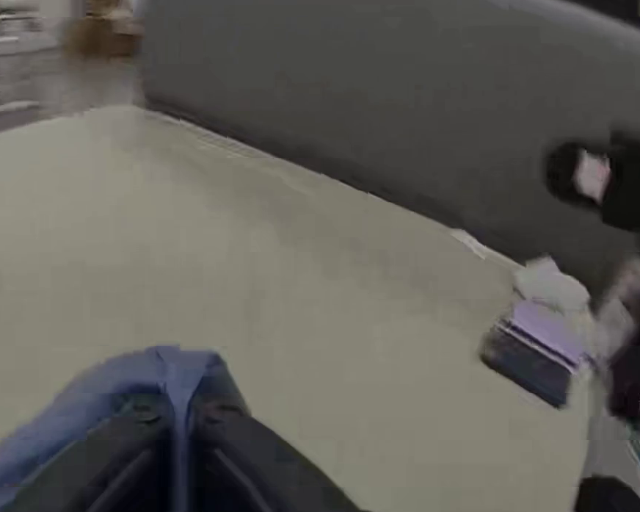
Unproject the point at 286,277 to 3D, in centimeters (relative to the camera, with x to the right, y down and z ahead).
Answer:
(-5.2, 3.4, 66.7)

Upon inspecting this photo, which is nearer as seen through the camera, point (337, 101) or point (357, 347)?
point (357, 347)

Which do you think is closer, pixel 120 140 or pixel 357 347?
pixel 357 347

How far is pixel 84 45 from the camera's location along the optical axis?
4.49 meters

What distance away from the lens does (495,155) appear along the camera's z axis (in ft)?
2.62

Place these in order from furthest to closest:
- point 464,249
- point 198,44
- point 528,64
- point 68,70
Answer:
point 68,70, point 198,44, point 464,249, point 528,64

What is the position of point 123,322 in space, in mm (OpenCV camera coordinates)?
(-254, 94, 507)

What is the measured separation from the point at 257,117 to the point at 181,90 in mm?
289

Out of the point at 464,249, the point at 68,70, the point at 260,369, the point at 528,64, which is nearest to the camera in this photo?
the point at 260,369

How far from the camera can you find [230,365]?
499mm

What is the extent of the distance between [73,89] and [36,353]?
375.9cm

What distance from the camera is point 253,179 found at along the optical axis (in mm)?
929

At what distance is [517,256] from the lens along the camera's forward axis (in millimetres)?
862

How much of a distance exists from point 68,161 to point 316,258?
2.097 feet

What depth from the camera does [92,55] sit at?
4.58 meters

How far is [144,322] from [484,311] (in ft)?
1.77

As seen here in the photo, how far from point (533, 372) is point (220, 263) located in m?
0.52

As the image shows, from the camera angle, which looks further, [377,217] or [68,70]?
[68,70]

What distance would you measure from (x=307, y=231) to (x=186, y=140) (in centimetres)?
49.9

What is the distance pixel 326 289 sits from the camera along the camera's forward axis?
2.176 ft

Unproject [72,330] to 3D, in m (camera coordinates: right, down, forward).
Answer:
(-0.313, 0.106, 0.471)

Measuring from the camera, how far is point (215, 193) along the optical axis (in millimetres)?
846

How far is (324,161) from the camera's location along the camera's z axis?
98.8cm
